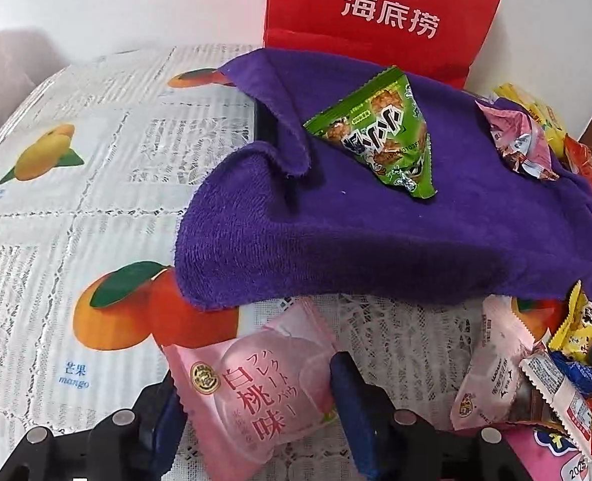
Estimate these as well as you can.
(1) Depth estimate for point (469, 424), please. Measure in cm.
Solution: 10.4 centimetres from the camera.
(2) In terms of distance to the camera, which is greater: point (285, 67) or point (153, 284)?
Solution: Point (285, 67) is further.
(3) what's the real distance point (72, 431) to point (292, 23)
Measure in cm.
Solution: I get 33.6 centimetres.
